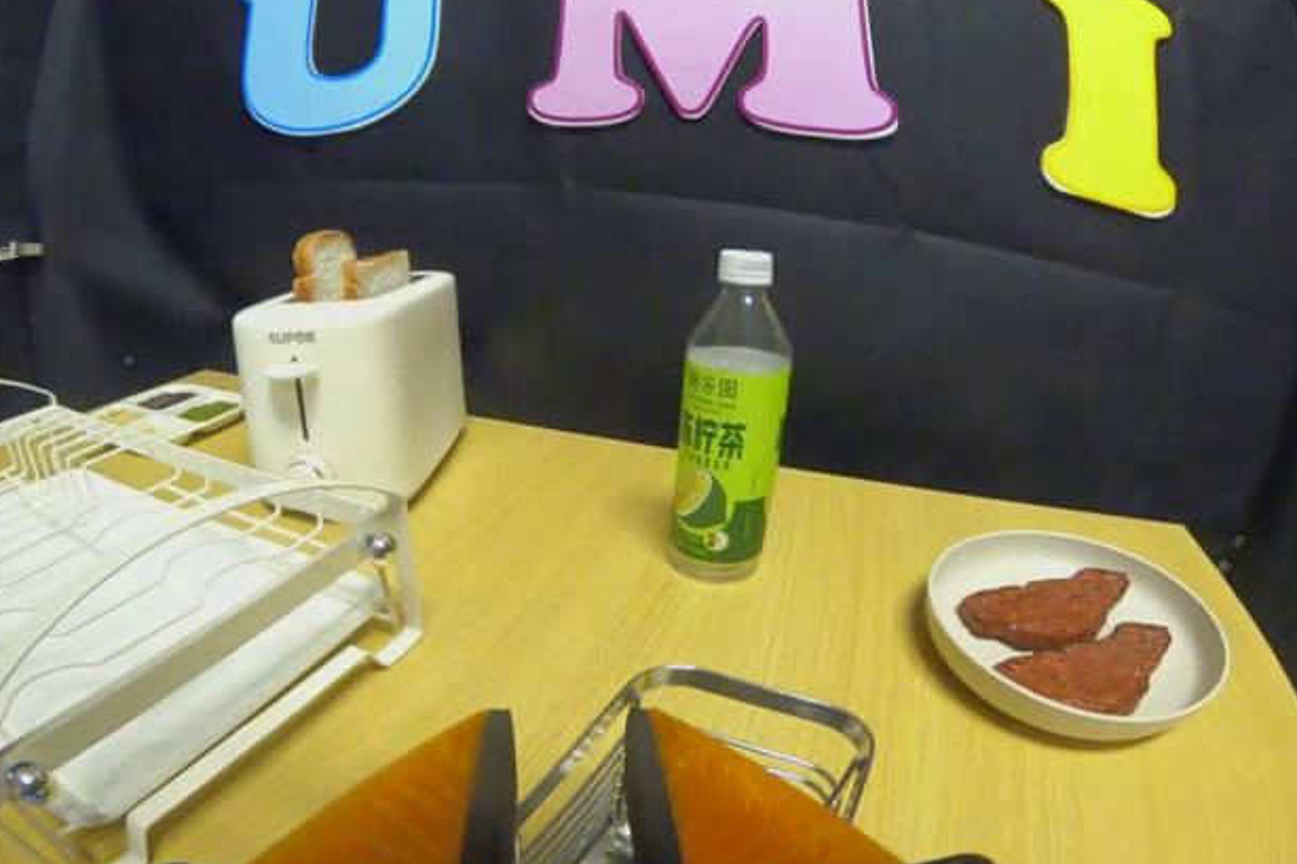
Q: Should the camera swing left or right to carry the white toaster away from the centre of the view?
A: right
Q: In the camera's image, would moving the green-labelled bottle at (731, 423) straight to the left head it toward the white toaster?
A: yes
